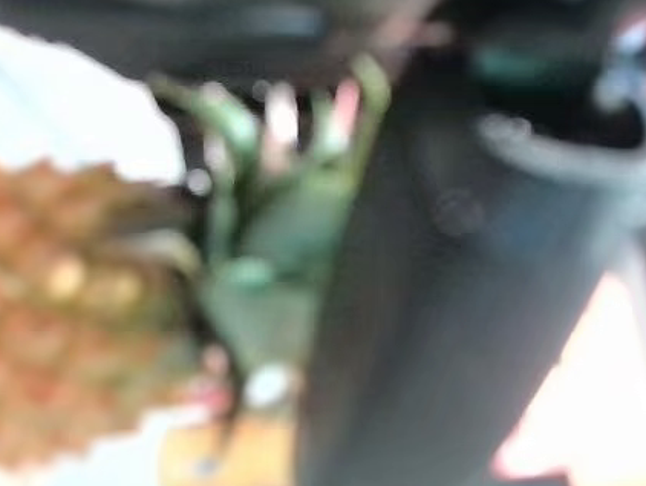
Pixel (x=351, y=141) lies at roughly ten centimetres from the camera.
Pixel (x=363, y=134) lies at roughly seven centimetres from the camera.
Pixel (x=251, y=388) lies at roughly ten centimetres from the camera.
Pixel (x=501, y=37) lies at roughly five centimetres from the camera.
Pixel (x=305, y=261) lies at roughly nine centimetres from the camera.
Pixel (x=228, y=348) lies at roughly ten centimetres from the camera.
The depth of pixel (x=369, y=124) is seven centimetres.
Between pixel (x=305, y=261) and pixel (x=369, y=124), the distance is three centimetres.
